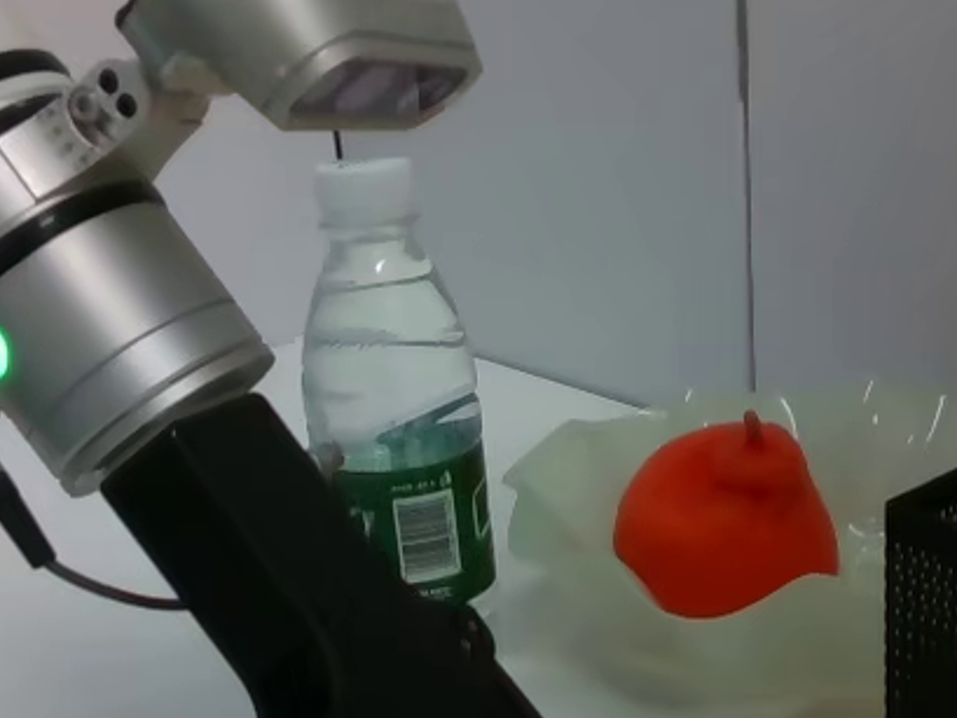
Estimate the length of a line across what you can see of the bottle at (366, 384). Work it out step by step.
Real span ≈ 5.9 cm
Endpoints: (302, 390), (477, 374)
Apparent span = √((477 - 302)² + (390 - 374)²) = 176 px
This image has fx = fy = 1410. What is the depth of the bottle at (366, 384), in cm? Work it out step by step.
Depth = focal length × real span / apparent span = 1410 × 5.9 / 176 = 47.3 cm
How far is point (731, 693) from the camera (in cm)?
47.1
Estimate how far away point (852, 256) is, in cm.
62.0
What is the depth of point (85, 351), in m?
0.298
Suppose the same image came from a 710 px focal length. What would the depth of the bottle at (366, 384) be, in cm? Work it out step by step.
Depth = focal length × real span / apparent span = 710 × 5.9 / 176 = 23.8 cm
